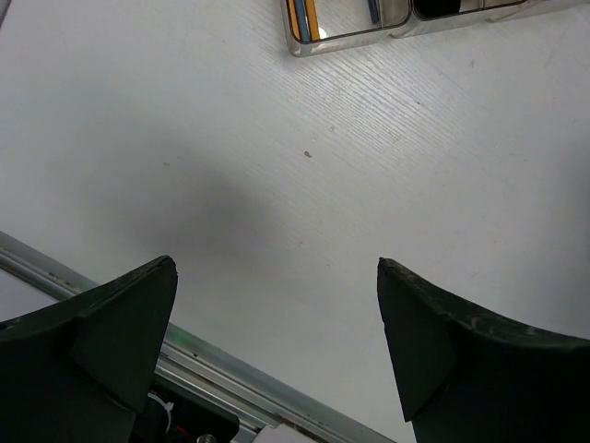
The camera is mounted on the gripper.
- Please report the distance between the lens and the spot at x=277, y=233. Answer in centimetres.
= 32.9
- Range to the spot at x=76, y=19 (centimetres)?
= 27.4
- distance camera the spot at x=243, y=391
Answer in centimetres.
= 38.6
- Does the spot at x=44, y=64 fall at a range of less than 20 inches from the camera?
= yes
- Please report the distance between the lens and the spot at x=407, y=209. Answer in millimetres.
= 327
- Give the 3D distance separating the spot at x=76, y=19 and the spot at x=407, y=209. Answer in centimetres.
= 31.1
